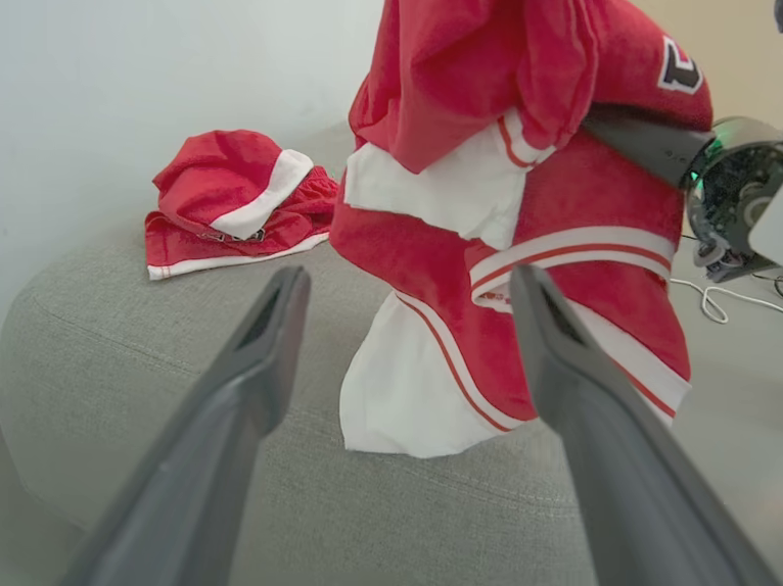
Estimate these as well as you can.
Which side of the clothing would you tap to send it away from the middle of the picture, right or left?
right
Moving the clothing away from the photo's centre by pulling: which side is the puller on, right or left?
left
